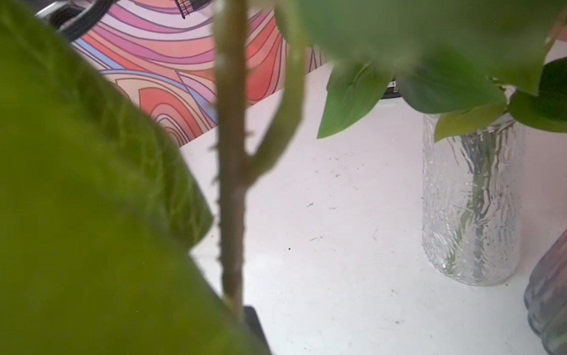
Prompt: In this picture, how far from the camera is the surface at (479, 261)? Round it. Spell it out.
Response: Thirty-six centimetres

Prompt: What's the distance to the surface at (473, 210) from the camera position? Round it. Spell it out.
Response: Thirty-two centimetres

Prompt: How distant is the surface at (503, 158) from the surface at (264, 314)? Round it. Spell it out.
Response: Thirty centimetres

Prompt: distance from camera to the surface at (426, 239)? Round it. Spell it out.
Response: Thirty-nine centimetres

